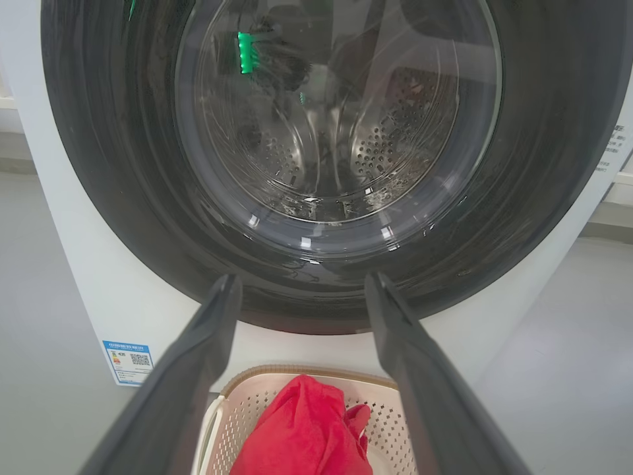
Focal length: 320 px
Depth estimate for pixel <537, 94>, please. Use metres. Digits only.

0.262

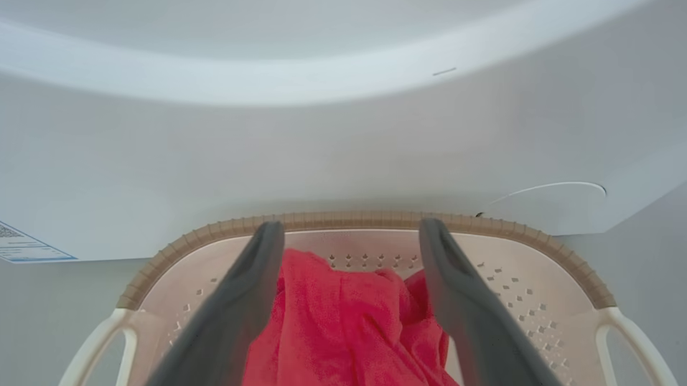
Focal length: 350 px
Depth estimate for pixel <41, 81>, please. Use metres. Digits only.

0.150

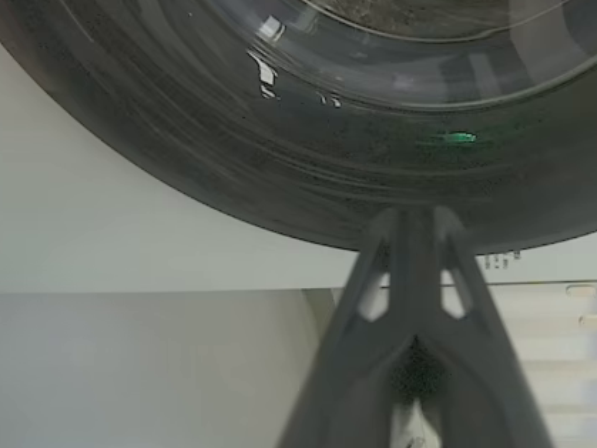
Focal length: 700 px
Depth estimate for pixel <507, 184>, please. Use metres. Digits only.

0.387

